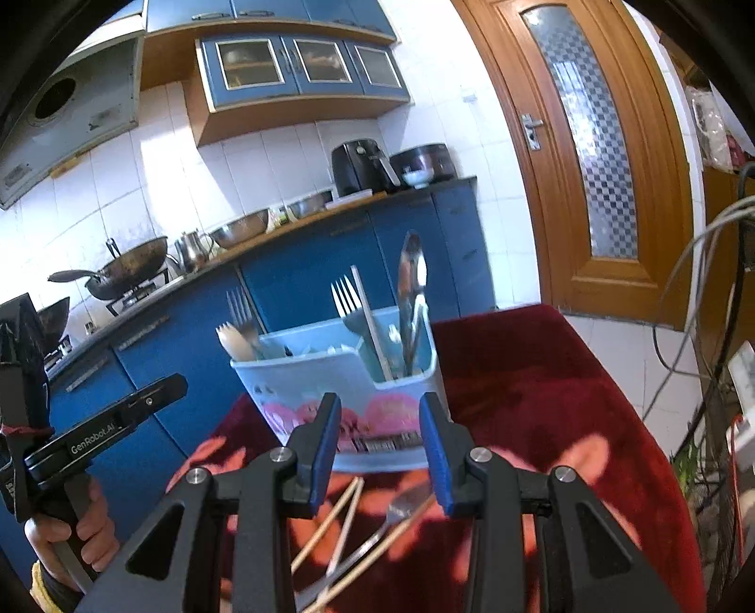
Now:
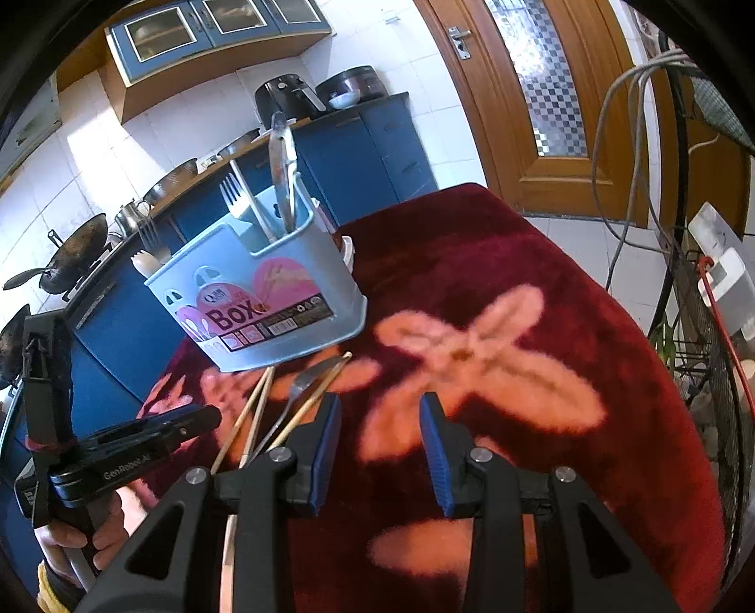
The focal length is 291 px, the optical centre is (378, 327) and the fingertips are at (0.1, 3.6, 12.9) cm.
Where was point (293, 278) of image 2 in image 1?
[408, 413]
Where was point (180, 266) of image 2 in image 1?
[287, 370]
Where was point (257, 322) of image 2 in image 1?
[356, 438]
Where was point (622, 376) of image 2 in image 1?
[656, 520]
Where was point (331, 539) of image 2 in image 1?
out of view
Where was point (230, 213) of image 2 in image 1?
[340, 320]
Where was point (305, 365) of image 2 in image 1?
[397, 485]
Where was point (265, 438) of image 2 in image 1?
[357, 553]
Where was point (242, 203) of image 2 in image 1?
[357, 316]
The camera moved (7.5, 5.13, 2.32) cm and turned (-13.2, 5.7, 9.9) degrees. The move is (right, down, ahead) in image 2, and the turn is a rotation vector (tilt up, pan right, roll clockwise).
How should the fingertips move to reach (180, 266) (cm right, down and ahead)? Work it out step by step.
Match in image 1: (287, 370)
Lens distortion: too large to triangulate
Estimated depth ≈ 20.6 cm
Right of the camera ≈ -17.3 cm
Down from the camera ≈ -5.4 cm
Offset = (right, down, depth) - fingertips = (-17.3, -5.4, 20.6) - (0.1, 3.6, 12.9) = (-17.4, -9.0, 7.7) cm
Between the fingers? no
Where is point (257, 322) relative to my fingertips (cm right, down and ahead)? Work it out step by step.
Match in image 1: (356, 438)
Lens distortion: too large to triangulate
Estimated depth ≈ 24.6 cm
Right of the camera ≈ -10.9 cm
Down from the camera ≈ -0.5 cm
Offset = (right, down, depth) - fingertips = (-10.9, -0.5, 24.6) - (0.1, 3.6, 12.9) = (-11.0, -4.1, 11.7) cm
Between the fingers? no
